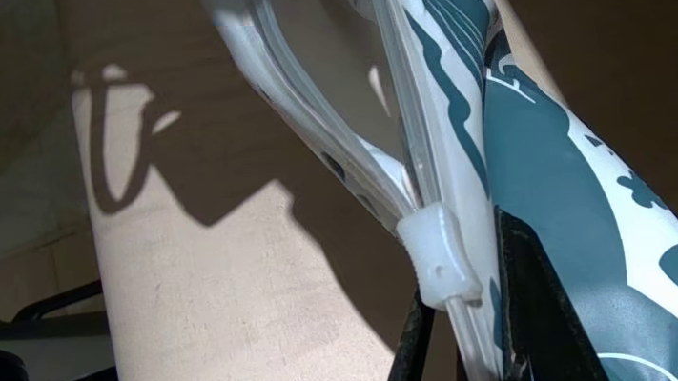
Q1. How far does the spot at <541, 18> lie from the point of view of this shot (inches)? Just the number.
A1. 11.0

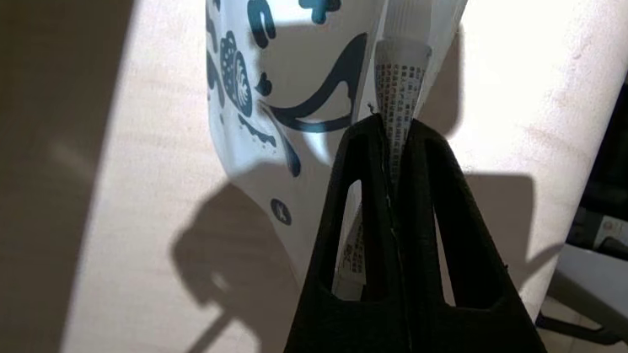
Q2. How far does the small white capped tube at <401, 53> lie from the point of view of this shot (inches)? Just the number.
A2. 4.6

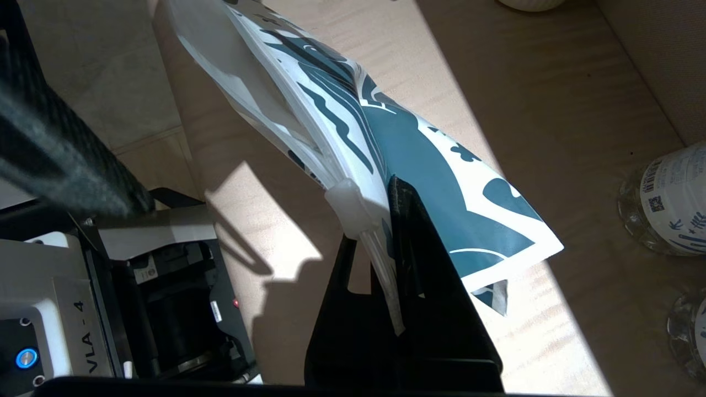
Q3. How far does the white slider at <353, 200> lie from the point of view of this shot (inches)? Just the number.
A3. 3.5

